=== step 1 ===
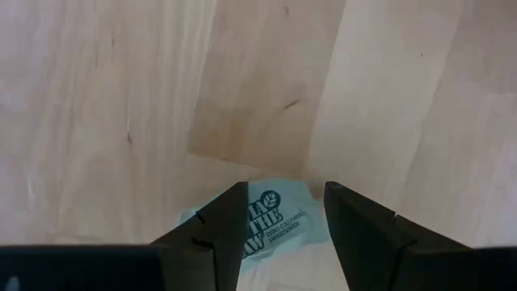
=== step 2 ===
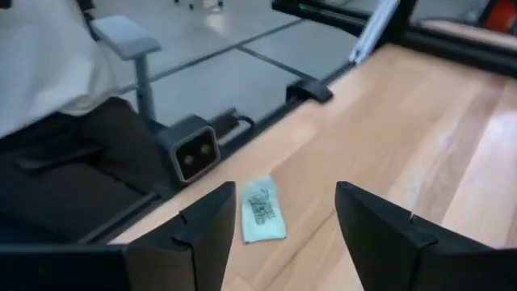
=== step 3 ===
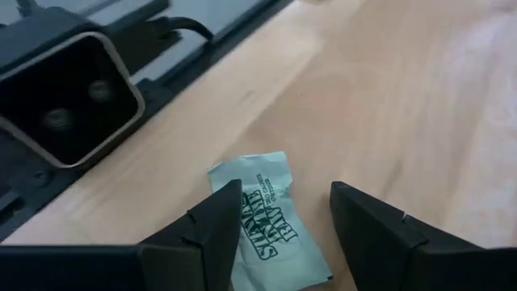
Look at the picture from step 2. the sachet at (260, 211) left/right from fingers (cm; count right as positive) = -1.0
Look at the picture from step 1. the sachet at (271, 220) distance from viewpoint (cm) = 10.6
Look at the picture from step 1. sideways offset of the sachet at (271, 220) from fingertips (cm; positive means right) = -0.6
